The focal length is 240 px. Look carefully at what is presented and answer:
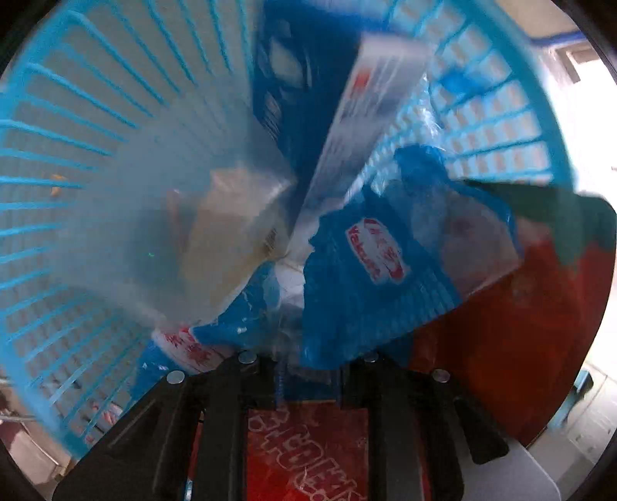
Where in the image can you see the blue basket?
(77, 116)

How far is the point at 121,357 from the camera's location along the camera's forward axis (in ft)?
0.29

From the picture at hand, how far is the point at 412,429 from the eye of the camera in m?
0.04

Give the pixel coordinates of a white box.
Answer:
(369, 101)

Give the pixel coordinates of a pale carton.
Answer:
[231,231]

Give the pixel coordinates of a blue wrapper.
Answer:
[369, 276]

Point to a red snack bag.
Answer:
(308, 451)
